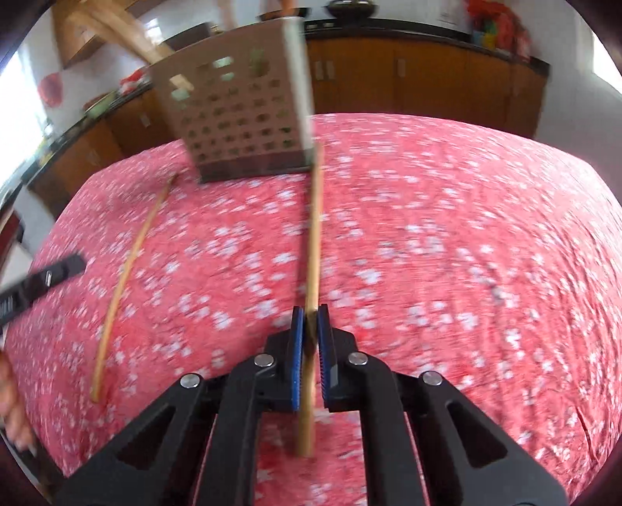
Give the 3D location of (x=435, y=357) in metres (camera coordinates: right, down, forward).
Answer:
(0.066, 0.055, 0.106)

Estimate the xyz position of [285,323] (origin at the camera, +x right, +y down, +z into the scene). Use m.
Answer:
(-0.014, 0.039, 0.130)

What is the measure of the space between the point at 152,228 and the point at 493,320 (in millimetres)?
291

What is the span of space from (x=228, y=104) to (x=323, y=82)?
116.7cm

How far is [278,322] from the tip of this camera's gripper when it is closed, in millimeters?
20

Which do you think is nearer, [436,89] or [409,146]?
[409,146]

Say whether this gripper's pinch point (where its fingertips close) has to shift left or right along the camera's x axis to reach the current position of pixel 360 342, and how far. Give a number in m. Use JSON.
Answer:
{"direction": "right", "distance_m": 0.025}

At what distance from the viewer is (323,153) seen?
0.234 m

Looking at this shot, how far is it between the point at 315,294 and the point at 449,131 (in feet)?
0.942

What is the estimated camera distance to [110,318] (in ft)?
0.455

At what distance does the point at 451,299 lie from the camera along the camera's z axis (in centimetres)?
12.4

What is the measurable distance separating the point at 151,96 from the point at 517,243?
170.9 cm

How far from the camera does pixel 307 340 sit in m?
0.115

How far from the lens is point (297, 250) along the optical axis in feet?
0.527

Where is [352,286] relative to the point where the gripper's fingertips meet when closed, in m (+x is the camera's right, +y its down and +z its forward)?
(0.024, -0.017, 0.010)

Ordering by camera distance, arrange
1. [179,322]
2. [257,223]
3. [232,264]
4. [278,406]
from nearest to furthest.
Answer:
[278,406] → [179,322] → [232,264] → [257,223]

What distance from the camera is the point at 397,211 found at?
17.2cm

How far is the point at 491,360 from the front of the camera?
0.315ft

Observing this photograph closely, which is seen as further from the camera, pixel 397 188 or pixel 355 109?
pixel 355 109

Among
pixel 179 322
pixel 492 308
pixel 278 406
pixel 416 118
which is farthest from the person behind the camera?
pixel 416 118

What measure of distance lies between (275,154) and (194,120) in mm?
84

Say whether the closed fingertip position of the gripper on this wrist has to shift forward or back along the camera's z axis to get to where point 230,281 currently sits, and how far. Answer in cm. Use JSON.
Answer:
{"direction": "forward", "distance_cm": 2.2}

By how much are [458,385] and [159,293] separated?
202mm

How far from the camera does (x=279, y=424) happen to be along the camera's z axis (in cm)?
9.6

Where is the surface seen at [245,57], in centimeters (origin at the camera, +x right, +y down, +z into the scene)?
(-4.7, -14.3, 12.8)

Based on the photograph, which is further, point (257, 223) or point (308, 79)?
point (308, 79)

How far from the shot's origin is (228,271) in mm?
157
